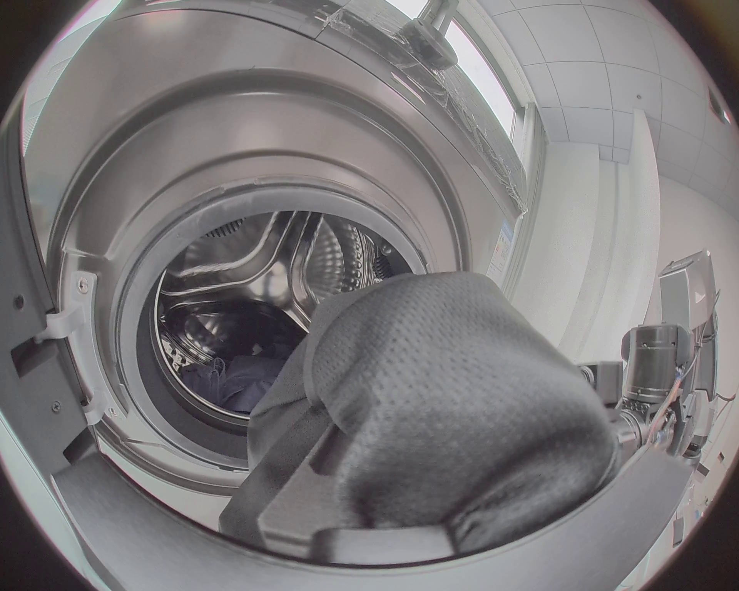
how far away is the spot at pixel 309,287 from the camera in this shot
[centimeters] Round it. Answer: 44 centimeters
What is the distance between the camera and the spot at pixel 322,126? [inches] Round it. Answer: 4 inches
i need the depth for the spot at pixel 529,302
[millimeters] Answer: 1794 millimeters
